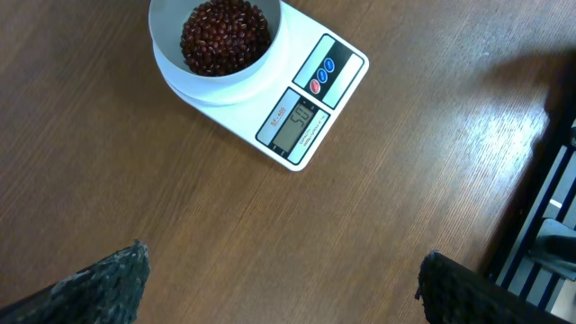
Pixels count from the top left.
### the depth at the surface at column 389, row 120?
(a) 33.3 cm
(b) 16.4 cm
a

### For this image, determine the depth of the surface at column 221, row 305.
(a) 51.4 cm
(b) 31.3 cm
b

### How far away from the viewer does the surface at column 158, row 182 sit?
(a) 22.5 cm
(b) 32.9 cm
b

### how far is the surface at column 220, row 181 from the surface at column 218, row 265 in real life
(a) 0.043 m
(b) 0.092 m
b

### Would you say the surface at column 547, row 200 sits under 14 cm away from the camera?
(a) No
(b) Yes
a

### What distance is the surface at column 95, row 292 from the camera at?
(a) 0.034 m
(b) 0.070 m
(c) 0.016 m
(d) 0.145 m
b

